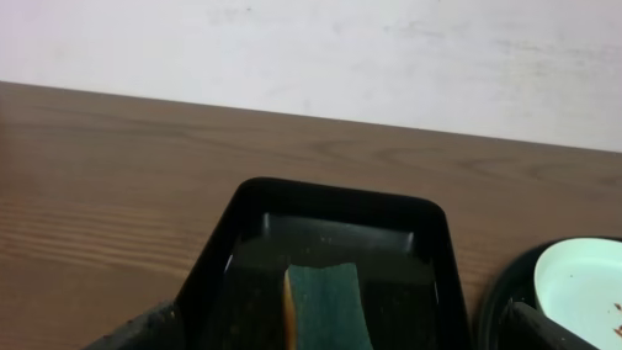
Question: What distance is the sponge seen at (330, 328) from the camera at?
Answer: approx. 24.9 centimetres

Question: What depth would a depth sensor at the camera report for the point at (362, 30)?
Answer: approx. 53.5 centimetres

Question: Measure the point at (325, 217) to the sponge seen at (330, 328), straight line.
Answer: approx. 14.1 centimetres

